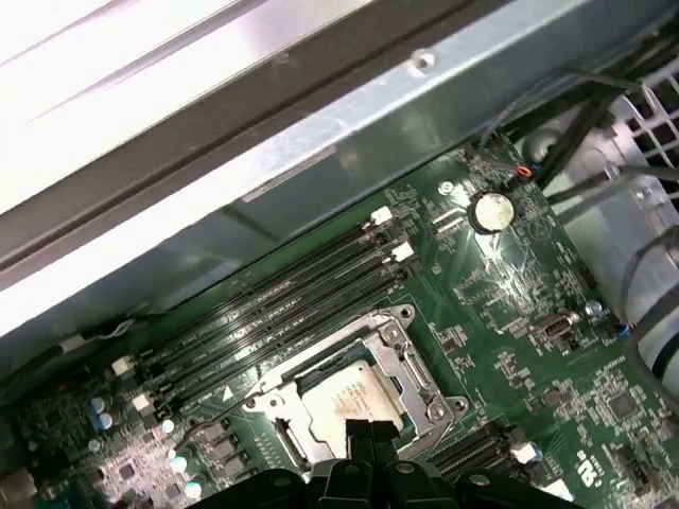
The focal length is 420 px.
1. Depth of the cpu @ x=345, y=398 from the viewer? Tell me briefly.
About 21.2 cm.
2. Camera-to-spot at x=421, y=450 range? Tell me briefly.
The depth is 21.6 cm.
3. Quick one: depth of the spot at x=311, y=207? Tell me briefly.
17.8 cm from the camera.
